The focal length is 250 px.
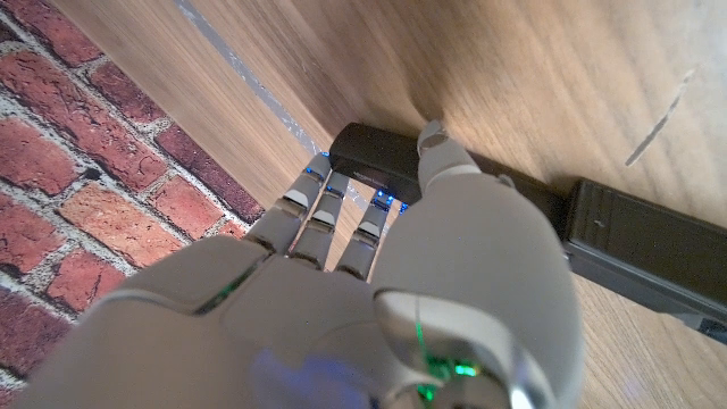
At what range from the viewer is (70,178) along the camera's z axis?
12.94 inches

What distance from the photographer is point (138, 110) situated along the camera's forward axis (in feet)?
1.222

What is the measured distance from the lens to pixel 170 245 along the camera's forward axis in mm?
374

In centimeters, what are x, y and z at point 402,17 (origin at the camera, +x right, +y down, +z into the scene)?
(1.6, -8.6, 12.0)

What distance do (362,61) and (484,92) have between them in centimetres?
7.0

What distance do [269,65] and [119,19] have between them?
0.218 metres

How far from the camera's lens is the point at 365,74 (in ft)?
0.500

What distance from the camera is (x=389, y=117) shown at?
0.536 feet

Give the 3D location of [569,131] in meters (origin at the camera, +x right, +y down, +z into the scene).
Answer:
(0.092, -0.034, 0.115)

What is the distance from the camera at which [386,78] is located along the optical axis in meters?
0.147

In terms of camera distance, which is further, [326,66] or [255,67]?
[255,67]

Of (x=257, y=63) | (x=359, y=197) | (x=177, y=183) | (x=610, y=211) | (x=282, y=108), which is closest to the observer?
(x=610, y=211)

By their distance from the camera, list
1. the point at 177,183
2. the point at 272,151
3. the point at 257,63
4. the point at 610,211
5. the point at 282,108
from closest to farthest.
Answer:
the point at 610,211, the point at 257,63, the point at 282,108, the point at 272,151, the point at 177,183

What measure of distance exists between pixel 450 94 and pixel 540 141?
49 mm

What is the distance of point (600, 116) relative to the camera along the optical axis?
105 millimetres

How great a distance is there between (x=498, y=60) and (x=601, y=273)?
3.84 inches

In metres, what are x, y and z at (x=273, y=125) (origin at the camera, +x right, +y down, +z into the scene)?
(-0.093, -0.079, 0.246)

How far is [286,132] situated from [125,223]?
294 mm

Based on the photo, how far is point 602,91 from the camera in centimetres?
9.9

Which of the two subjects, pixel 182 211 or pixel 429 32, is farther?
pixel 182 211

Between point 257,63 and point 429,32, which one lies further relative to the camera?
point 257,63

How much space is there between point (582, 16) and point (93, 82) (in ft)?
1.753

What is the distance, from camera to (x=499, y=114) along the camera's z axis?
0.126 meters
